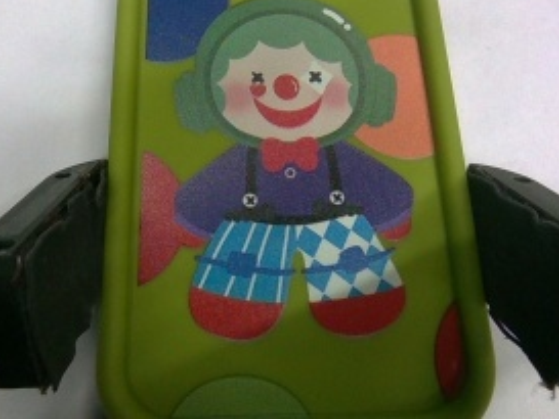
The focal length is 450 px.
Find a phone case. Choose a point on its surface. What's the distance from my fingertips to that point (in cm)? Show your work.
Where the fingertips would meet: pixel (281, 203), depth ≈ 11.4 cm
Phone case: pixel (293, 301), depth ≈ 8.1 cm
Ahead = object depth - fingertip depth = 8.1 - 11.4 = -3.3 cm
Right of the fingertips ≈ 0.0 cm
Down from the fingertips ≈ 1.6 cm
Total distance = √(ahead² + right² + down²) = √((-3.3)² + 0.0² + 1.6²) = 3.7 cm
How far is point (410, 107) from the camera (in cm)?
9.0
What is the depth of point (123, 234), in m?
0.083
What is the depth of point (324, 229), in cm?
8.4
